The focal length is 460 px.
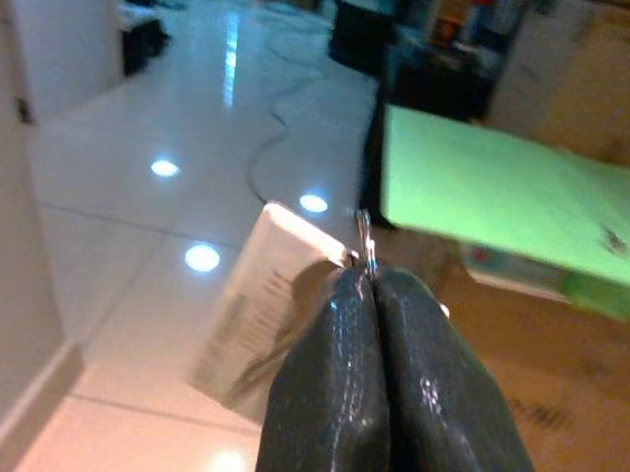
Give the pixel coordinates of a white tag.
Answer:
[264, 316]

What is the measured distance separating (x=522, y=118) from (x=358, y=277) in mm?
983

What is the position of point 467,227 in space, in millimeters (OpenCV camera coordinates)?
(174, -10, 512)

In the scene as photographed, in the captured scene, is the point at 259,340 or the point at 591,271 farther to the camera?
the point at 591,271

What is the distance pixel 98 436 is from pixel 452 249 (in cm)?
68.7

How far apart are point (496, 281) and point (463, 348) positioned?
0.496 meters

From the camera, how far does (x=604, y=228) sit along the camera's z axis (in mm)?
593

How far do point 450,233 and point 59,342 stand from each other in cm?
71.2

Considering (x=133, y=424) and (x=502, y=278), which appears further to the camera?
(x=133, y=424)

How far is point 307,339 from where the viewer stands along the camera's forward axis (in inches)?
2.75

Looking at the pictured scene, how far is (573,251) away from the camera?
20.29 inches

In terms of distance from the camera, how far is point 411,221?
0.500m

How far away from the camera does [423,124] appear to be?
2.688 ft

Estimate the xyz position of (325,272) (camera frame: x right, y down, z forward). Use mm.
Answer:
(3, 9, 110)

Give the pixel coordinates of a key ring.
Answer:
[364,243]

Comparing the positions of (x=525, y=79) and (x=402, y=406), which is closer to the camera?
(x=402, y=406)

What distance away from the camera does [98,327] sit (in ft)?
3.214

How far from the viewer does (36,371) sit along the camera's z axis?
77.6 centimetres

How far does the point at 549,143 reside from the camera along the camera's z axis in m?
0.868
